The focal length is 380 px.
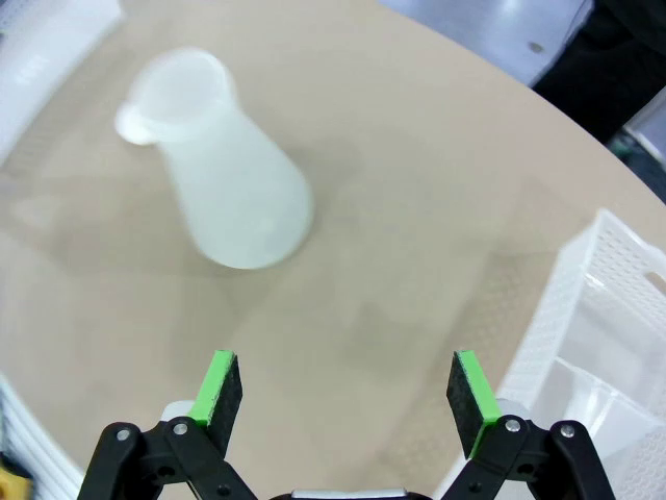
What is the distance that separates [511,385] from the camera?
257 millimetres

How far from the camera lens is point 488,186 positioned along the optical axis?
318mm

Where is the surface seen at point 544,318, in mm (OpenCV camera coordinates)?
(166, 50, 265)

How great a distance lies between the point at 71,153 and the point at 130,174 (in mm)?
94

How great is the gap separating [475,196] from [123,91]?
0.378 m

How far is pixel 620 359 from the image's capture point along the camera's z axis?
11.05 inches

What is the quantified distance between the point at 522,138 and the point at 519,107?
3.8 cm

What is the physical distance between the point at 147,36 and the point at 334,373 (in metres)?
0.421

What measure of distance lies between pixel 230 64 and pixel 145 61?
0.107 meters

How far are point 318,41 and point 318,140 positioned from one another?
12.3 centimetres

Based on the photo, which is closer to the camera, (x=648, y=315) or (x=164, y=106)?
(x=164, y=106)

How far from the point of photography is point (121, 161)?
0.323m

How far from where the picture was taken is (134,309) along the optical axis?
296mm

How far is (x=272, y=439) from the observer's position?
0.274 m

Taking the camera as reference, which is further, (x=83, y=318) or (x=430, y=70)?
(x=430, y=70)

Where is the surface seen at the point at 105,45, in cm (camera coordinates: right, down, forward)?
(-28.5, -26.1, 35.5)

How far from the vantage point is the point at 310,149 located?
324 millimetres

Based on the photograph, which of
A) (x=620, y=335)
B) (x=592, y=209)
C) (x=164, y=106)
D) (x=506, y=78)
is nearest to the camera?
(x=164, y=106)

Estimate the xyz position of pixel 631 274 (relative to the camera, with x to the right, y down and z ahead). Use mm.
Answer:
(268, 17, 267)

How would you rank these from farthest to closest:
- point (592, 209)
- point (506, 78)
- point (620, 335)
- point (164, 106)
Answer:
point (506, 78) → point (592, 209) → point (620, 335) → point (164, 106)

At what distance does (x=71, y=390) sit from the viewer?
0.280 m

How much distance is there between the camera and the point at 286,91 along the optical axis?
33.7 cm

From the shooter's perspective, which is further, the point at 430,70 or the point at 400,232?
the point at 430,70
